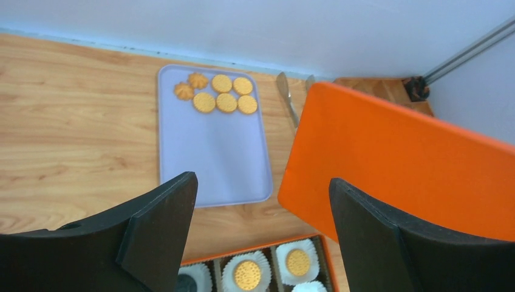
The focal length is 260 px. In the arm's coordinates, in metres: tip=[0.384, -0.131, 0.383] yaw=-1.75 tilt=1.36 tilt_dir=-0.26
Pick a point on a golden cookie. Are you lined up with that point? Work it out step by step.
Golden cookie: at (247, 271)
Spot straight below the gripper: (183, 247)
Gap right in the picture ≈ 0.115 m
Gap up in the picture ≈ -0.033 m
Picture right, in the arm's axes = (cos(yaw), sin(yaw)) = (cos(-1.75), sin(-1.75)) = (-0.178, -0.984)
Picture up, in the arm's axes = (-sin(yaw), cos(yaw)) = (0.984, -0.178)
Move = gap right × picture right + gap up × picture up = 0.115 × (-0.178, -0.984) + (-0.033) × (0.984, -0.178) = (-0.053, -0.107) m
Target = tip + move = (0.384, -0.131) + (-0.053, -0.107) = (0.331, -0.238) m
Distance to move = √((-0.053)² + (-0.107)²) = 0.119 m
Lined up (within 0.02 m)? 0.119 ≥ 0.02, so no
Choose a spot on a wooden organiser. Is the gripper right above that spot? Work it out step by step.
Wooden organiser: at (215, 261)
Spot straight below the gripper: (183, 247)
Gap right in the picture ≈ 0.049 m
Gap up in the picture ≈ -0.023 m
Picture right, in the arm's axes = (cos(yaw), sin(yaw)) = (cos(-1.75), sin(-1.75)) = (-0.178, -0.984)
Picture up, in the arm's axes = (-sin(yaw), cos(yaw)) = (0.984, -0.178)
Move = gap right × picture right + gap up × picture up = 0.049 × (-0.178, -0.984) + (-0.023) × (0.984, -0.178) = (-0.031, -0.044) m
Target = tip + move = (0.384, -0.131) + (-0.031, -0.044) = (0.353, -0.175) m
Distance to move = √((-0.031)² + (-0.044)²) = 0.054 m
Lined up (within 0.02 m)? 0.054 ≥ 0.02, so no
